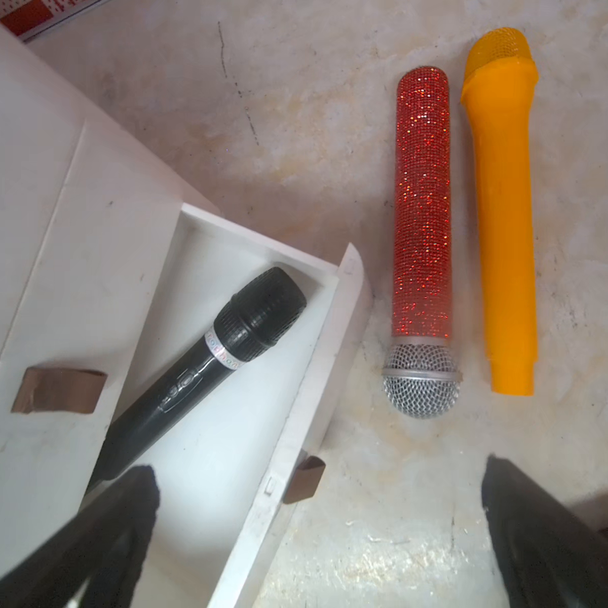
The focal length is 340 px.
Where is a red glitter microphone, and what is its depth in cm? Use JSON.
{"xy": [422, 376], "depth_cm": 20.7}
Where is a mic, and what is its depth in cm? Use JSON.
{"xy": [500, 68], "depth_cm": 23.3}
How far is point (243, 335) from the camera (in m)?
0.24
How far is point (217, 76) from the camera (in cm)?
34.9
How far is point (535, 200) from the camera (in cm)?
25.7
